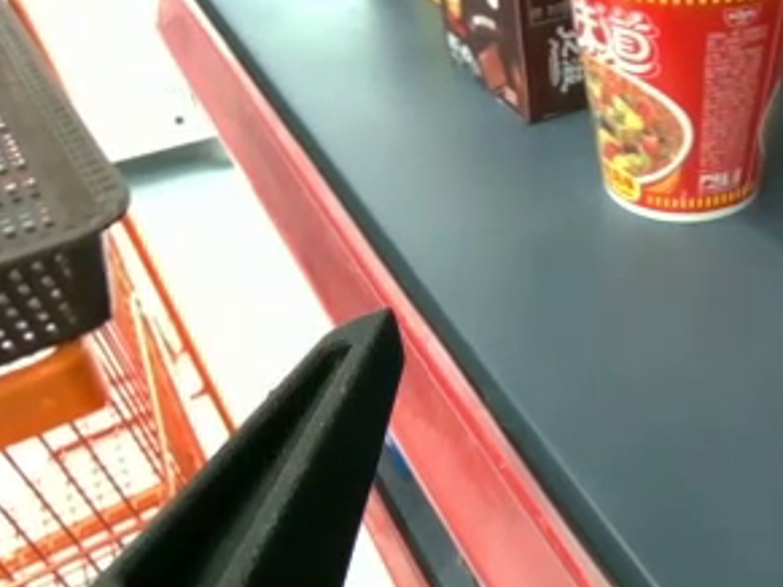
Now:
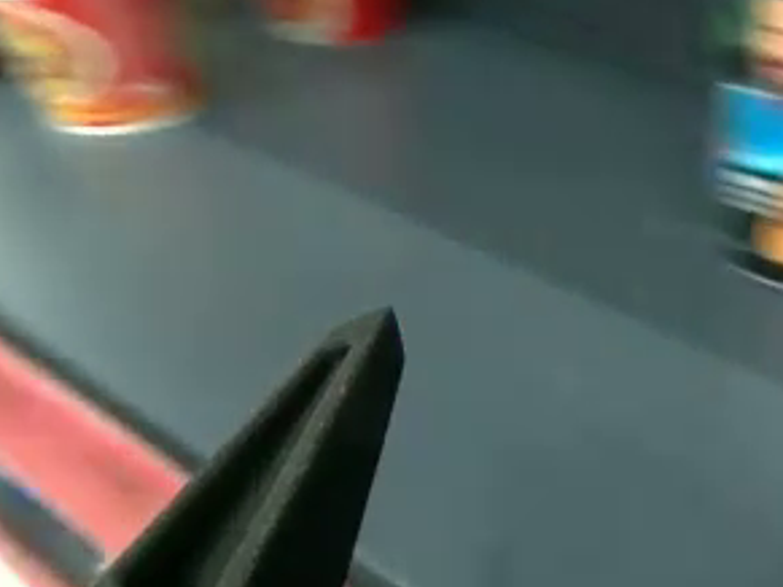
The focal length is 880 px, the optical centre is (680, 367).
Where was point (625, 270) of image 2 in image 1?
out of view
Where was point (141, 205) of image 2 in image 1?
[685, 319]
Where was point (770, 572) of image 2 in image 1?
out of view
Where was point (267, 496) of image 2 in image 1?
on the gripper
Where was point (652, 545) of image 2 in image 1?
out of view
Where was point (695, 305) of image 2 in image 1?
out of view
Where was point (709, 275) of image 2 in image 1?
out of view
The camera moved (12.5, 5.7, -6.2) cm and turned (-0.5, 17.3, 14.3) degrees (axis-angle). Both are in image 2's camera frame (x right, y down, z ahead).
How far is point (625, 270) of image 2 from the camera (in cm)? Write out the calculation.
In image 1: out of view, so can't triangulate
Estimated depth ≈ 32.5 cm
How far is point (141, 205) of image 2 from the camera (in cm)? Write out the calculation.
In image 1: (685, 319)
Lens distortion: small
With the camera's turn undone = (685, 319) rotated by (0.5, -17.3, -14.3) degrees = (400, 343)
Disparity in x = 400 − 141 = 259 px
Pixels from centre = 400 − 680 = -280 px
Depth = (focal length × move right − pixels from centre × move ahead) ÷ disparity = (880 × 12.5 − (-280) × (-6.2)) ÷ 259 = (11000 − 1736) ÷ 259 = 9264 ÷ 259 = 35.8 cm
